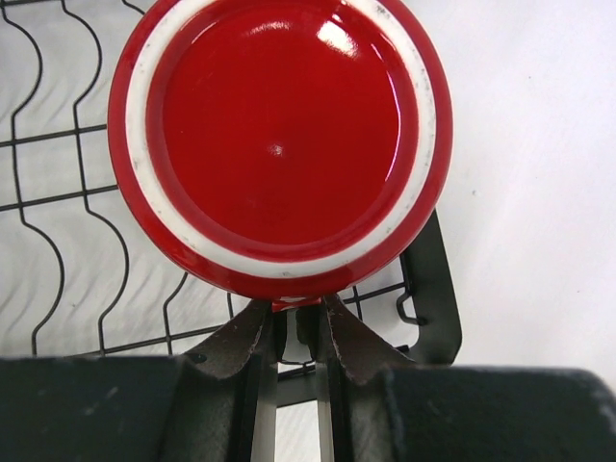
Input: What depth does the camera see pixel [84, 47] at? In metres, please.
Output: 0.225 metres
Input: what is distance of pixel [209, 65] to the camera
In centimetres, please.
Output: 8.9 centimetres
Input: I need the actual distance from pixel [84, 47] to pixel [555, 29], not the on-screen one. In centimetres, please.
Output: 32.4 centimetres
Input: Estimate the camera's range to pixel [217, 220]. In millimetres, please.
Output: 89 millimetres
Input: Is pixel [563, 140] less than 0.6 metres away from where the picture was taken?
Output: Yep
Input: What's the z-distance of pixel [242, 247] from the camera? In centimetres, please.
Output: 8.7 centimetres
